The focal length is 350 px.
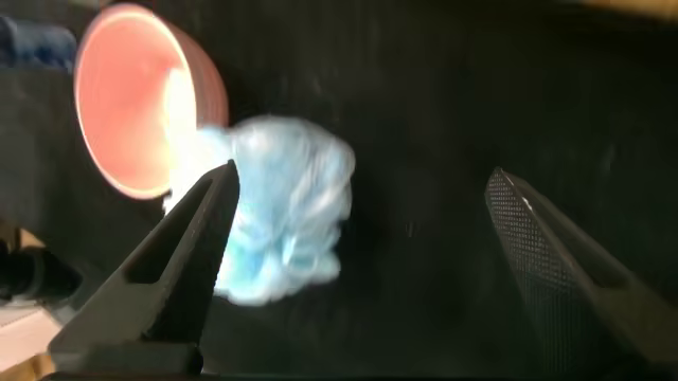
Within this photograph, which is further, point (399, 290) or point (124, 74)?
point (124, 74)

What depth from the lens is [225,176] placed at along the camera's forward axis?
0.375ft

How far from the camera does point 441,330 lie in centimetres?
27.1

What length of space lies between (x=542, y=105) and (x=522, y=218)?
150mm

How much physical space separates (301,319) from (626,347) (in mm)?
295

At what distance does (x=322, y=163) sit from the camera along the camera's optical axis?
0.768ft

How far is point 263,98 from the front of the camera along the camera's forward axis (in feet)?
1.008

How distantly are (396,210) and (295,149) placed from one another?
0.095 metres

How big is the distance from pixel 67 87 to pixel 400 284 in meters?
0.470

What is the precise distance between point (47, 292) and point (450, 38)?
633 millimetres

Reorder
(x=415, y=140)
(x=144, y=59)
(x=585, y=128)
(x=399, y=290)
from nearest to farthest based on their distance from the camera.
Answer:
(x=585, y=128) → (x=415, y=140) → (x=399, y=290) → (x=144, y=59)

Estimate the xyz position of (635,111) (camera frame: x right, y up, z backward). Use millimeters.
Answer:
(173, 48, -197)

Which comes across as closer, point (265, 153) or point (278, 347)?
point (265, 153)

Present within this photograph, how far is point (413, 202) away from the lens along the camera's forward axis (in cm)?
26.4

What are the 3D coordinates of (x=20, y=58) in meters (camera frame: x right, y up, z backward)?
(-0.340, 0.146, -0.367)

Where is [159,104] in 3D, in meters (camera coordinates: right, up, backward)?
(-0.176, 0.089, -0.341)

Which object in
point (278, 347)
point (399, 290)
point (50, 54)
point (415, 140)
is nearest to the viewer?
point (415, 140)

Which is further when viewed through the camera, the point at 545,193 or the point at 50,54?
the point at 50,54

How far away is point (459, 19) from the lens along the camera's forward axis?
22.9 cm

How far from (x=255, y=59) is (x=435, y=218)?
20.5 centimetres

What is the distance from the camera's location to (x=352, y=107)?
273 millimetres

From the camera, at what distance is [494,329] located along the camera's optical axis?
0.253 metres

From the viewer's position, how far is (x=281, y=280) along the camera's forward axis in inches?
9.62
